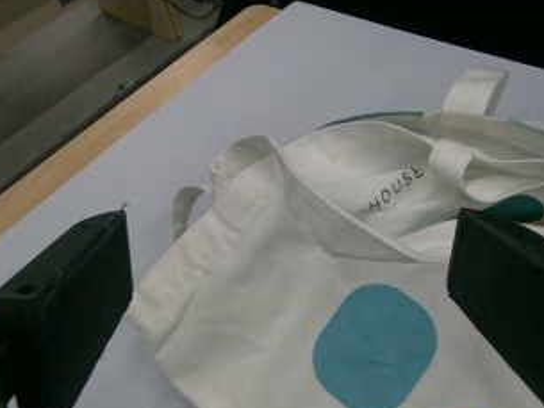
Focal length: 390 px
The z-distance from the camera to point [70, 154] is 45.2 cm.
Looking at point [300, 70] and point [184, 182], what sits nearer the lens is point [184, 182].
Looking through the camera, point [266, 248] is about 25.3 cm away.
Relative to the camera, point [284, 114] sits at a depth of 42.1 cm.
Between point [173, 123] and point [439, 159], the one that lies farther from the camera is point [173, 123].
